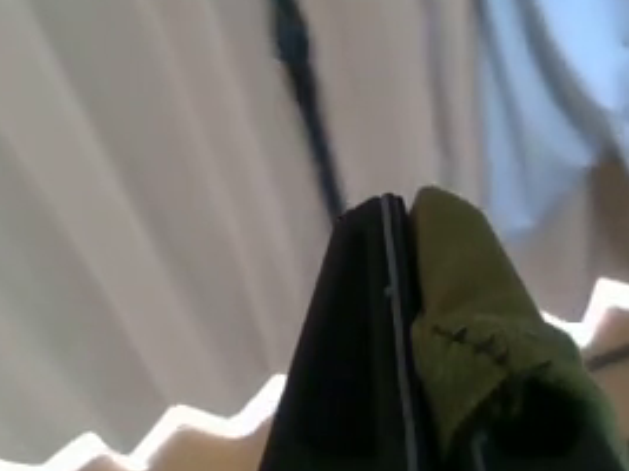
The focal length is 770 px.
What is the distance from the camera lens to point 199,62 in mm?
890

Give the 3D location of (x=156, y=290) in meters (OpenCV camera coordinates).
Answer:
(-0.223, 0.076, 1.095)

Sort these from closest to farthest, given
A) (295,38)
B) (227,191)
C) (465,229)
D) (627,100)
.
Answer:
(465,229)
(295,38)
(627,100)
(227,191)

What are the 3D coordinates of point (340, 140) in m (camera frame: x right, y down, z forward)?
(0.033, -0.129, 1.033)

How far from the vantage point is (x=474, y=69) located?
92.1 centimetres

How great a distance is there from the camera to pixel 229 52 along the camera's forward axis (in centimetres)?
85.4

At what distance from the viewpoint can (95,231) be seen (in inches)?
40.32

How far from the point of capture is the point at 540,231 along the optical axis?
1.173 meters

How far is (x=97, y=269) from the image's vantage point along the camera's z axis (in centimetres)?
109.9

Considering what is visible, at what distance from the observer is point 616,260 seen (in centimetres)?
124.1

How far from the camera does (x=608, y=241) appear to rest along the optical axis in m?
1.199

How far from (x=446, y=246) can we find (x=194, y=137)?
2.945 ft

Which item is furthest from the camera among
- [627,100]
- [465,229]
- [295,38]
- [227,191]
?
[227,191]

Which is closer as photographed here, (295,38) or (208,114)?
(295,38)

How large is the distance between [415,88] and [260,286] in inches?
16.22

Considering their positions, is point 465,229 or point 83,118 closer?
point 465,229

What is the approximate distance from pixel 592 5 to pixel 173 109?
0.491 metres

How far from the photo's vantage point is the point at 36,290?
1.067 metres

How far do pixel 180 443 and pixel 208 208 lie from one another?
54.4 cm

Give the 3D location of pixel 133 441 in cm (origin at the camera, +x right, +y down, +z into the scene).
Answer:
(-31.9, 35.8, 135.7)

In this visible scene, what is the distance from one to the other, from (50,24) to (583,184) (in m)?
0.724

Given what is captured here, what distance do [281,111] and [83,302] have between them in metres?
0.417

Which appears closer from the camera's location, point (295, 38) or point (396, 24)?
point (295, 38)
